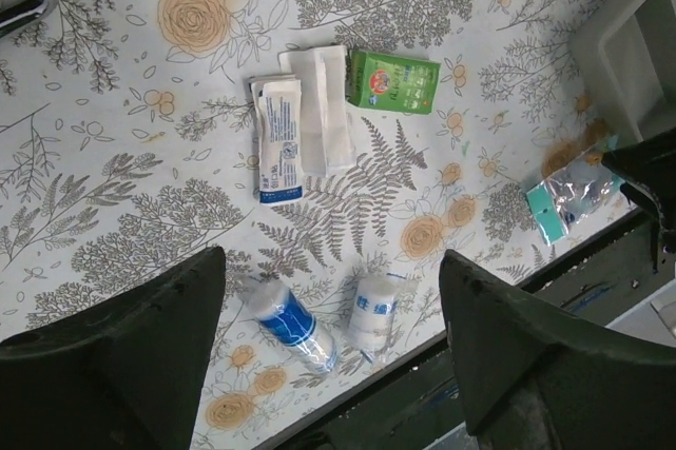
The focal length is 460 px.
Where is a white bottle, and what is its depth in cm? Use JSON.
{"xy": [275, 308], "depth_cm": 31.4}
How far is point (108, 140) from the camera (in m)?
0.262
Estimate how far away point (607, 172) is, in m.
0.422
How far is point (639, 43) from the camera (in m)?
0.387
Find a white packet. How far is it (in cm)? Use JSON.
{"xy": [275, 94], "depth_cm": 27.6}
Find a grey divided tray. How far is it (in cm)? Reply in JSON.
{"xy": [667, 46], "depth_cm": 37.8}
